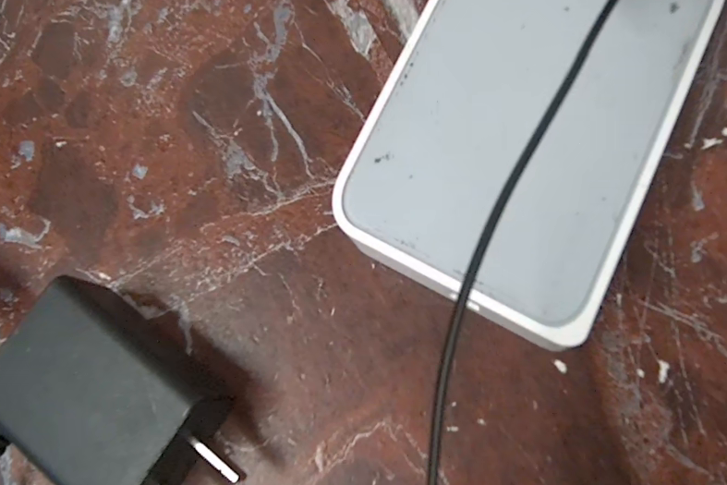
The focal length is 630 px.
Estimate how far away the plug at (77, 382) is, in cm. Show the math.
Actual size ≈ 5.3 cm
Edge pixels: (16, 327), (184, 478)
Size in pixels = √((184 − 16)² + (478 − 327)²) = 226 px
Depth = focal length × actual size / size in pixels = 630 × 5.3 / 226 = 14.8 cm
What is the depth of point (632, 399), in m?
0.16
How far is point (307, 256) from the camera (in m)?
0.18
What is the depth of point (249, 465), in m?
0.16
